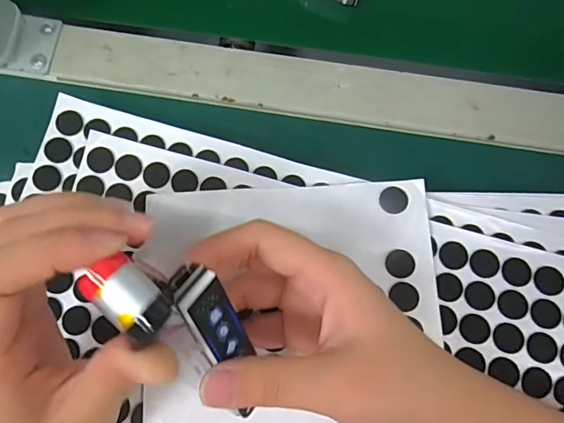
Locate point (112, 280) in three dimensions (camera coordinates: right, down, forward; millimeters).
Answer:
(-51, 21, 137)

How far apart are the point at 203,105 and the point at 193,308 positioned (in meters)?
0.166

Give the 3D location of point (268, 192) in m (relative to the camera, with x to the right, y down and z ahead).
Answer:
(-0.008, -0.011, 0.254)

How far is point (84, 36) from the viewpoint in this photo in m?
0.285

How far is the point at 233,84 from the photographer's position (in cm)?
28.9

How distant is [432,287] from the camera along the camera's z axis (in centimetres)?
24.8

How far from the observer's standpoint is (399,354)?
19.4 centimetres

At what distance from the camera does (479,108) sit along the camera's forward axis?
0.973 feet

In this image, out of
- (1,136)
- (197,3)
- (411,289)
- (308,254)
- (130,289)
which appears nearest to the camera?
(130,289)

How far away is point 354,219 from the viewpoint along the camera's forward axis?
253 millimetres

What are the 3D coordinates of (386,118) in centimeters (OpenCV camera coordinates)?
(6.5, -5.9, 29.1)

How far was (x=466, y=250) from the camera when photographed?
25.5 centimetres

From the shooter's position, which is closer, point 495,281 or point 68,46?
point 495,281

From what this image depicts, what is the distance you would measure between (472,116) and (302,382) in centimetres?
20.7

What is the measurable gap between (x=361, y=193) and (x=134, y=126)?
13.5 cm

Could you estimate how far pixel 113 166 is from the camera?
9.96 inches

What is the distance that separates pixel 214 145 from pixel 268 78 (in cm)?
6.5

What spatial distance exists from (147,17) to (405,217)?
65.1cm

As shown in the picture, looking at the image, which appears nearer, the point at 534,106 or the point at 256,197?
the point at 256,197

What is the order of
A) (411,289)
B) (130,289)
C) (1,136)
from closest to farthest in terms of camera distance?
(130,289)
(411,289)
(1,136)

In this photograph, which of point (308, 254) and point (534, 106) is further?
point (534, 106)

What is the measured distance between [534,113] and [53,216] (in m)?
0.285

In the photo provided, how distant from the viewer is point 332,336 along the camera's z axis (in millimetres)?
188
